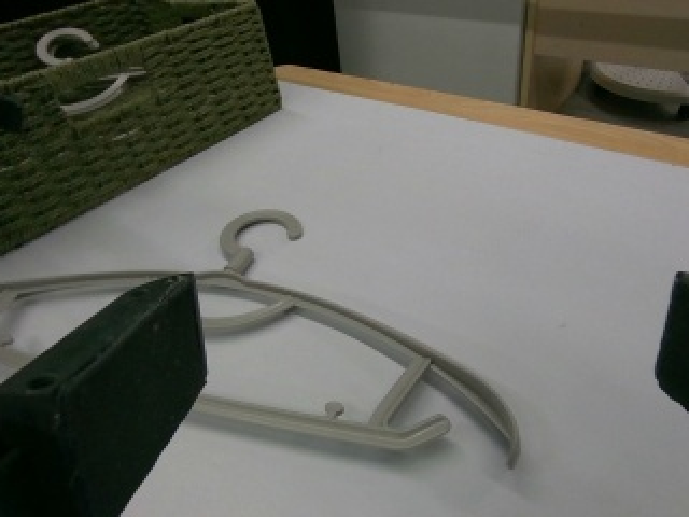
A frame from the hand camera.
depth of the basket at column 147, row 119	46.8 centimeters
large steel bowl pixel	not visible
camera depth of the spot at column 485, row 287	30.3 centimeters
